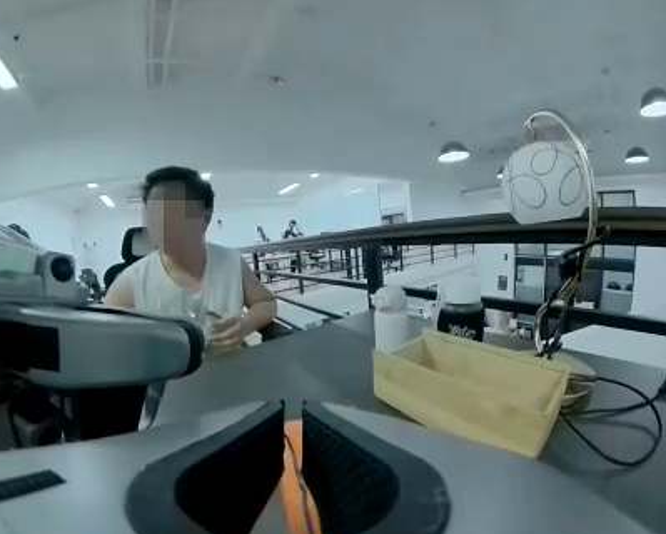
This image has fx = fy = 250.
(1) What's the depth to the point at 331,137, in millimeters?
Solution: 4019 millimeters
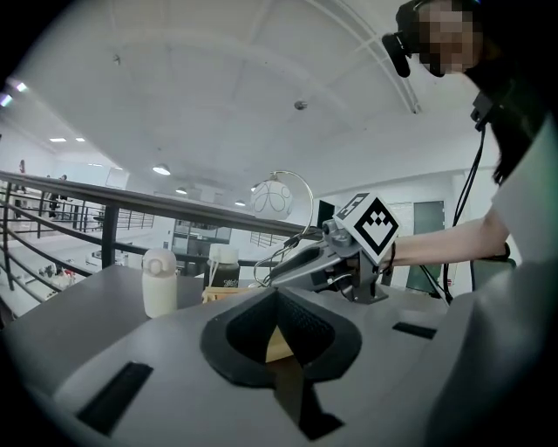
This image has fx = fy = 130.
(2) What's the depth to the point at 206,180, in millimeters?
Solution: 5099 millimeters
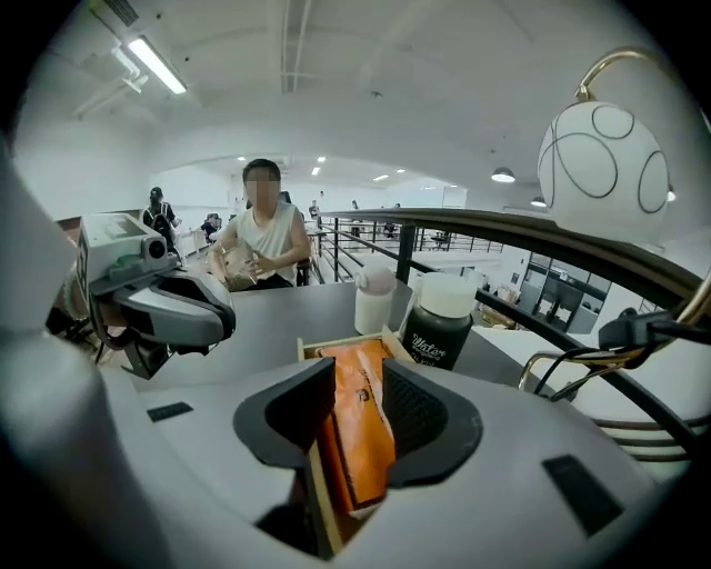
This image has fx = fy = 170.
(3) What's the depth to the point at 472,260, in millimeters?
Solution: 4949 millimeters
